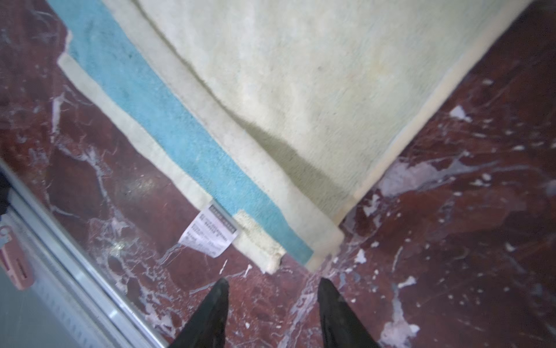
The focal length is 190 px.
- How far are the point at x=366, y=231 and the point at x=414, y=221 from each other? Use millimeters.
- 25 millimeters
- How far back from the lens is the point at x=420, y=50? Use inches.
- 3.6 inches
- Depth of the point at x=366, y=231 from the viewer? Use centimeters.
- 11.8 centimeters
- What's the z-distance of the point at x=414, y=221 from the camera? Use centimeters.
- 10.9 centimeters
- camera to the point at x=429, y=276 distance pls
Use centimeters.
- 11.1 centimeters
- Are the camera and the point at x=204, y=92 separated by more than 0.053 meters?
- yep
